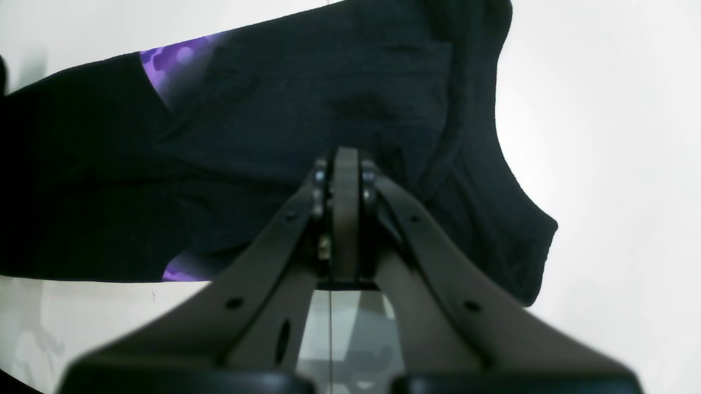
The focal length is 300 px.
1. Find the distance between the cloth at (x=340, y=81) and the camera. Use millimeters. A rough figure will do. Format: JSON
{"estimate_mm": 202}
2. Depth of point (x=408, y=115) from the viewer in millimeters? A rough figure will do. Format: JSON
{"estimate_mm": 193}
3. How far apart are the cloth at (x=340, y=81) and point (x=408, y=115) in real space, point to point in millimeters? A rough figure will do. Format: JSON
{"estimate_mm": 51}
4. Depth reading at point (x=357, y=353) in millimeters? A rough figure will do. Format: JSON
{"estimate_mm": 210}
